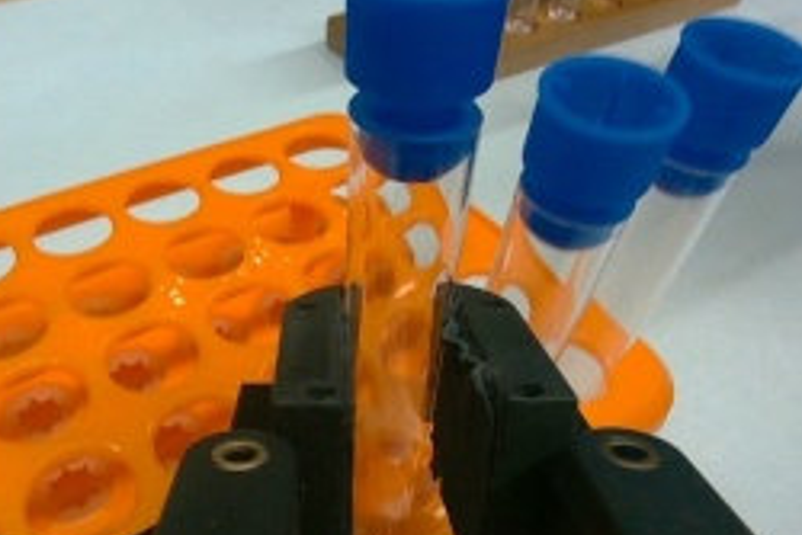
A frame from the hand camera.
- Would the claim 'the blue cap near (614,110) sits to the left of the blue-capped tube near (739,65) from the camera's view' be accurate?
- Yes
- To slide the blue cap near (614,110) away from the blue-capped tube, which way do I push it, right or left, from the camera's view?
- Left
